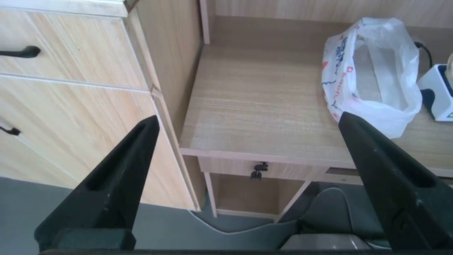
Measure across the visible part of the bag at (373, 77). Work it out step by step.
Physical size ≈ 19.9 cm
Endpoints: (322, 77), (416, 77)
Size in the image = 416 - 322 = 94 px
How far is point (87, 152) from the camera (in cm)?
65.8
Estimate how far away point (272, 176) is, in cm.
56.9
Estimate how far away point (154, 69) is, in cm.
38.2
